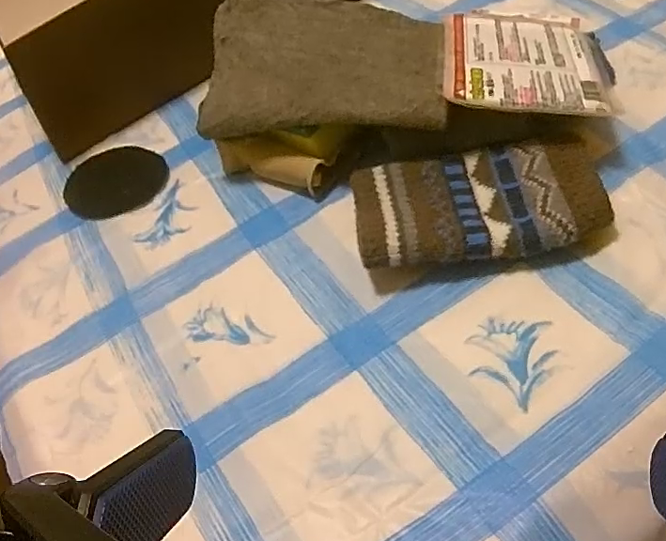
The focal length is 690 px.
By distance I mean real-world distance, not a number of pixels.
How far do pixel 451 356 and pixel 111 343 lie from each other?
0.211 meters

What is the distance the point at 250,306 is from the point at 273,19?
0.712 feet

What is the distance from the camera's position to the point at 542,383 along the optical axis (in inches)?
13.34

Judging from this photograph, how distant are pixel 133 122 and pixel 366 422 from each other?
363 millimetres

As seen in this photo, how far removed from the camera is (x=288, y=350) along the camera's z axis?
1.280 ft

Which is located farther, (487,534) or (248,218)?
(248,218)

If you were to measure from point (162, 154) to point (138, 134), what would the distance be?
44 millimetres

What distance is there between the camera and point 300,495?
13.03 inches

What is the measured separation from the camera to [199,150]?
532 mm

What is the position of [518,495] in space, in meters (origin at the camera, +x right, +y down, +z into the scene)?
(0.083, 0.104, 0.303)

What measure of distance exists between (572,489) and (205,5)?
467mm

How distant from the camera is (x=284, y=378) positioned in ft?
1.241

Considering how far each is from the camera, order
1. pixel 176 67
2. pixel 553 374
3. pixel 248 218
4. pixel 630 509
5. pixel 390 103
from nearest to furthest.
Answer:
pixel 630 509
pixel 553 374
pixel 390 103
pixel 248 218
pixel 176 67

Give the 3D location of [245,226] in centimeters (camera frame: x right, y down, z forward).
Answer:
(-5.8, -2.9, 46.4)

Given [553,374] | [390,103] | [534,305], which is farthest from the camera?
[390,103]

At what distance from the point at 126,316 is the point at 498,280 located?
0.232 m

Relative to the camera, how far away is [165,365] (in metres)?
0.404

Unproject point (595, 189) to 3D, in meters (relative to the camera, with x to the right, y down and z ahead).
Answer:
(0.150, -0.047, 0.381)

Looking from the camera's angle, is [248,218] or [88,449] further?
[248,218]

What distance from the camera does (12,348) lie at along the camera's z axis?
1.444 ft

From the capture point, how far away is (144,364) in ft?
1.337

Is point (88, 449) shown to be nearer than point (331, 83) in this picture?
Yes

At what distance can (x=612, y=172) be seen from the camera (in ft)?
1.377
